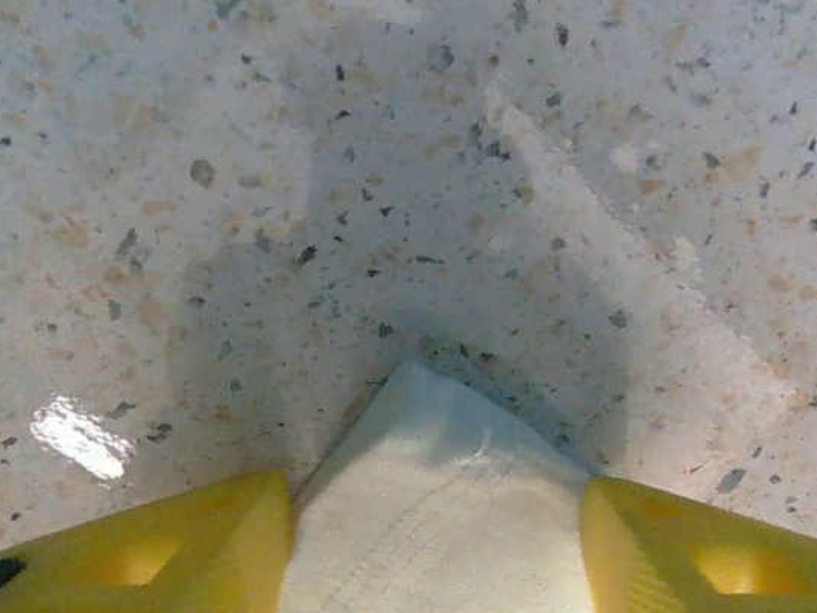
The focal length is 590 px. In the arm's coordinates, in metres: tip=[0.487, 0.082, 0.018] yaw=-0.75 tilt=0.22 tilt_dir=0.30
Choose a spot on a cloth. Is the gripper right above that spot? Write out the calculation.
Cloth: pixel (435, 533)
Spot straight below the gripper: (434, 506)
Offset right in the picture ≈ -0.001 m
Offset up in the picture ≈ -0.004 m
Picture right, in the arm's axes = (cos(yaw), sin(yaw)) = (cos(-0.75), sin(-0.75)) = (0.732, -0.682)
Picture up, in the arm's axes = (-sin(yaw), cos(yaw)) = (0.682, 0.732)
Move = offset right × picture right + offset up × picture up = -0.001 × (0.732, -0.682) + (-0.004) × (0.682, 0.732) = (-0.003, -0.002) m
Goal = tip + move = (0.487, 0.082) + (-0.003, -0.002) = (0.484, 0.080) m
Distance to move = √((-0.003)² + (-0.002)²) = 0.004 m
Lined up (within 0.02 m)? 0.004 < 0.02, so yes
